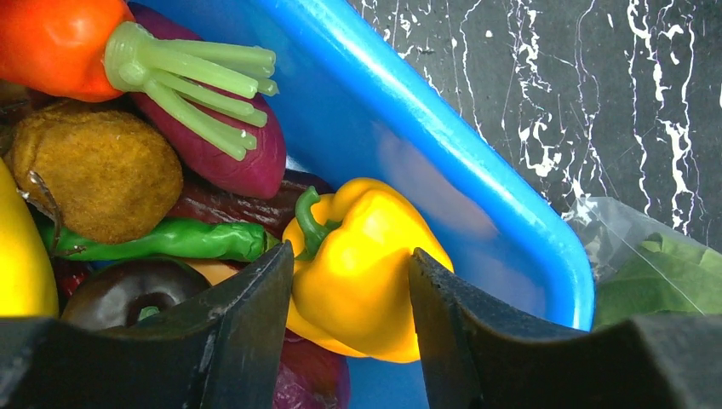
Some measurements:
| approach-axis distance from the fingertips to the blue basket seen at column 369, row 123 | 2.2 centimetres |
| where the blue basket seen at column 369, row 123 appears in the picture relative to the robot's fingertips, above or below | above |
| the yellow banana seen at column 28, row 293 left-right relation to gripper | left |
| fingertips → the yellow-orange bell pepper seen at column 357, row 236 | 1.6 centimetres |
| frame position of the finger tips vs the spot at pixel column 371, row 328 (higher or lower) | higher |
